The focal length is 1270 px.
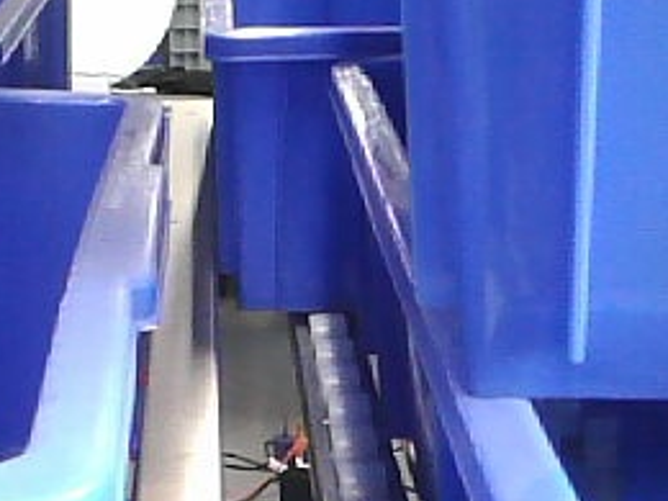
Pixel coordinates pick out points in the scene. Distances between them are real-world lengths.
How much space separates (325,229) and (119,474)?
520mm

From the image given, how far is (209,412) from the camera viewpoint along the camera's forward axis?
59.9cm

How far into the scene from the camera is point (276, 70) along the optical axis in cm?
68.4

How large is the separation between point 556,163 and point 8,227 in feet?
1.027

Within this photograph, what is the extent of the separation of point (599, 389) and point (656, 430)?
0.303 meters

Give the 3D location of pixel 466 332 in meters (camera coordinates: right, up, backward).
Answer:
(0.029, -0.019, -0.292)

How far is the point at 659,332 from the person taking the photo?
29.7 cm

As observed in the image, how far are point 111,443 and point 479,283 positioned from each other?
99 millimetres

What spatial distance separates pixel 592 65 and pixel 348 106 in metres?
0.301

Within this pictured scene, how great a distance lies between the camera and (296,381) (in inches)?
28.85

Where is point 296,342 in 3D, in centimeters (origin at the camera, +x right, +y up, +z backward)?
(-2.2, -5.5, -75.9)

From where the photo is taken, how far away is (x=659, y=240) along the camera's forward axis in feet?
0.948

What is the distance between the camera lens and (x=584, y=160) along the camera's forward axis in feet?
0.937

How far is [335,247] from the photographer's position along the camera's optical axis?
0.759 m

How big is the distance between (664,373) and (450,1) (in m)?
0.101

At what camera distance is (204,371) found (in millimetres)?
650

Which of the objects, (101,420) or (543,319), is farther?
(543,319)

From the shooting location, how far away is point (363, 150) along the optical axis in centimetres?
51.5

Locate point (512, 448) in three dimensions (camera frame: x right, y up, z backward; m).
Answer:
(0.035, -0.039, -0.256)
